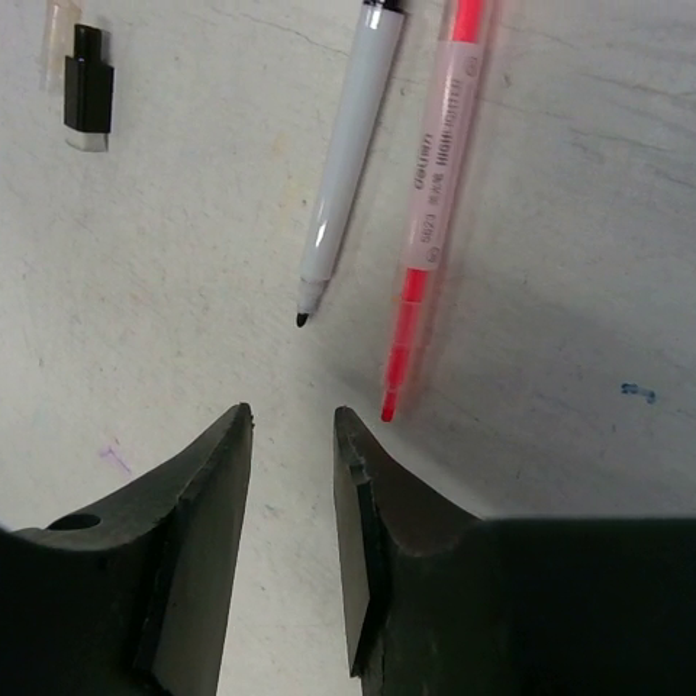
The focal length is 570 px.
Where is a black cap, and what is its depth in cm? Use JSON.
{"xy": [87, 90], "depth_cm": 19.4}
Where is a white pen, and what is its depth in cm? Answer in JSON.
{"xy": [351, 160], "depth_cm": 14.2}
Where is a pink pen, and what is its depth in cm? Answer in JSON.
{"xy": [438, 189], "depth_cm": 12.7}
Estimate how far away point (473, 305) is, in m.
0.138
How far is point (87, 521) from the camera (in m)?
0.076
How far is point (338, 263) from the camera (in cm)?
15.9
